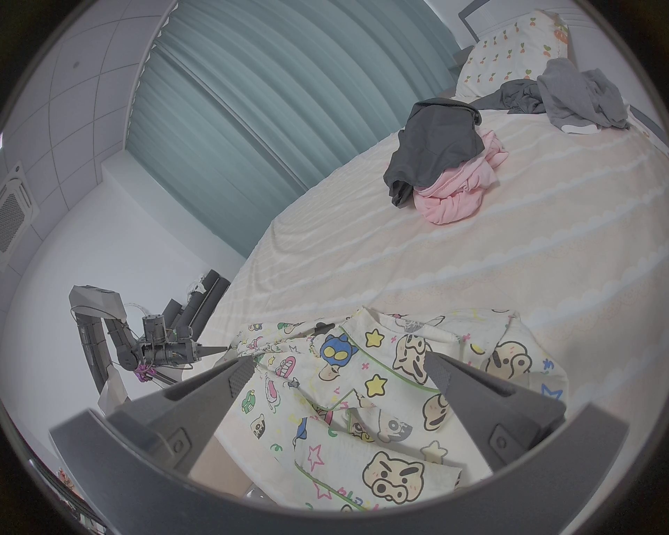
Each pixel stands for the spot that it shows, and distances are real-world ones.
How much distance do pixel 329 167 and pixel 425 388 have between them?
5.316ft

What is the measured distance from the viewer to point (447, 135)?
23.2 centimetres

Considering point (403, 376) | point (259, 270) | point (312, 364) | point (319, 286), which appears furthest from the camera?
point (259, 270)

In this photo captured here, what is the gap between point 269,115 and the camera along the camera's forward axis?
45.04 inches

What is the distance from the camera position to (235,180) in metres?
1.625

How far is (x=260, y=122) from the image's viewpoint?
118.5 centimetres

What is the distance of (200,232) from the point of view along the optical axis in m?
2.147

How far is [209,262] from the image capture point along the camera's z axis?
2187mm

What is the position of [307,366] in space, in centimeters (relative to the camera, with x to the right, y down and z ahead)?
(-3.8, 14.3, 24.1)

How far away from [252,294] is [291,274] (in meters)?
0.238

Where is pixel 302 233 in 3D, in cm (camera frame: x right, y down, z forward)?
(-12.3, -13.1, 68.3)

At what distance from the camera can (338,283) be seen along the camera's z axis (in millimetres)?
329

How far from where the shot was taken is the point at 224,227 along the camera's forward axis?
2.167 m

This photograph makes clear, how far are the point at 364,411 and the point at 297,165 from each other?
5.613ft

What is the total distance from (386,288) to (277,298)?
32.2 cm

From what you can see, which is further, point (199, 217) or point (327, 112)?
point (199, 217)

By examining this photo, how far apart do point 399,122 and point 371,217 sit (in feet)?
3.940

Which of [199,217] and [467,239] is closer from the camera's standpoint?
[467,239]

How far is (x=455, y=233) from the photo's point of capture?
0.221m

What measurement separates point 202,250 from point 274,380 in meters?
2.590

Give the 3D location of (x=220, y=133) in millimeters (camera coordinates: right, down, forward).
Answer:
(-1063, -1254, 1257)

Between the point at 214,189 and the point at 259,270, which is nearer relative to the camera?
the point at 259,270

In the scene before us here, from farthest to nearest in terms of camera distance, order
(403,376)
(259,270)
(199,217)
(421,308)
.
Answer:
(199,217)
(259,270)
(421,308)
(403,376)
